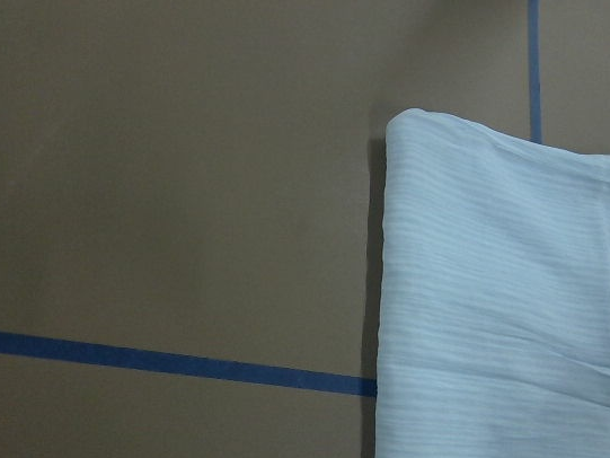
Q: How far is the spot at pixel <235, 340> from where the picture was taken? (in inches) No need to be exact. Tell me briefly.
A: The spot at pixel <235, 340> sits 11 inches from the camera.
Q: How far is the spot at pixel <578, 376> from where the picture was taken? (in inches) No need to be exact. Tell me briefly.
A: The spot at pixel <578, 376> sits 13 inches from the camera.
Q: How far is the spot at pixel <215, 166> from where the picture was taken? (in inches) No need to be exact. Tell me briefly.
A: The spot at pixel <215, 166> sits 12 inches from the camera.
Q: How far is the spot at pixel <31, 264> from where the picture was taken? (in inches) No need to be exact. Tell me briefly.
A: The spot at pixel <31, 264> sits 10 inches from the camera.
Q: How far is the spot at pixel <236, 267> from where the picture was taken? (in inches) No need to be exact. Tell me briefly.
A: The spot at pixel <236, 267> sits 12 inches from the camera.
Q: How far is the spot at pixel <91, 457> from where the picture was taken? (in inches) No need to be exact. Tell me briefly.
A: The spot at pixel <91, 457> sits 10 inches from the camera.
